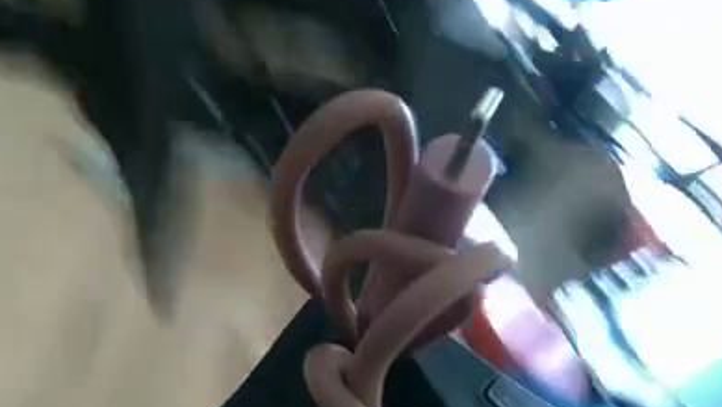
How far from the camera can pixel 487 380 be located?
0.243ft

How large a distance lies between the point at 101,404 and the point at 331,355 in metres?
0.299

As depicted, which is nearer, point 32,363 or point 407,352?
point 407,352

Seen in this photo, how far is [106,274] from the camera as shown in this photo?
0.390m

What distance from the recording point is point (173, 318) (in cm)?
39.9

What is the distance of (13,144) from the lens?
419 mm

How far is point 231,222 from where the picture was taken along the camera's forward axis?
0.514m

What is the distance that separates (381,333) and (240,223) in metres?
0.461

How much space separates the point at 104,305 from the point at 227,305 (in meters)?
0.095

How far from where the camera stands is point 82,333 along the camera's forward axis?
0.347 m

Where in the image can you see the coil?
(379, 285)

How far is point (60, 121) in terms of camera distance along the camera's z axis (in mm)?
468

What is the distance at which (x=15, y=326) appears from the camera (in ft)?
1.060

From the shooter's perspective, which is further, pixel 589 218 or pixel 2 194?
pixel 589 218

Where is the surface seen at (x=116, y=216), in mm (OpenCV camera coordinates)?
(-183, 10, 434)

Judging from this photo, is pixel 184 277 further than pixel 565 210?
No

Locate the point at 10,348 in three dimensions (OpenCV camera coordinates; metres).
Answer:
(-0.193, 0.080, 0.312)
